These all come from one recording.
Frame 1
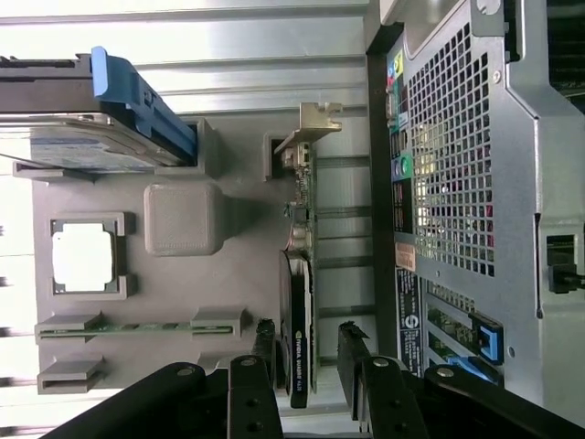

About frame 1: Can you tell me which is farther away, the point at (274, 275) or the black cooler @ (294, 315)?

the point at (274, 275)

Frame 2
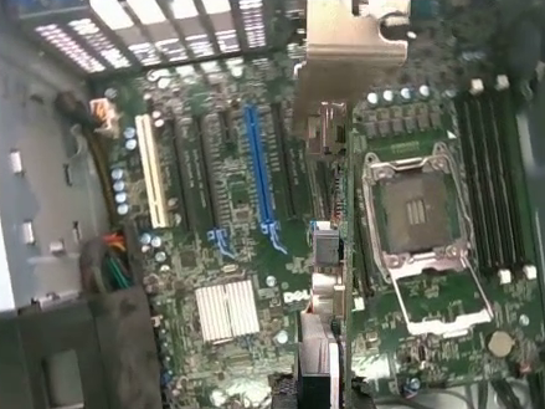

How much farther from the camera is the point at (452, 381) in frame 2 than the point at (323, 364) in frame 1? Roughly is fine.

83mm

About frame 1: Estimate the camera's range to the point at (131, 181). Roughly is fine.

275mm

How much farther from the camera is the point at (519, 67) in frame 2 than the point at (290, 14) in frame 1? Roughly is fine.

87mm

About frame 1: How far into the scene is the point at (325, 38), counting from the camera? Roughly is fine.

282mm

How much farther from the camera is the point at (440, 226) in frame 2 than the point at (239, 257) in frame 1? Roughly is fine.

95mm

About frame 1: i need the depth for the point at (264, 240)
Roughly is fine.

283mm

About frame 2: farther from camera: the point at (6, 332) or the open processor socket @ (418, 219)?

the open processor socket @ (418, 219)

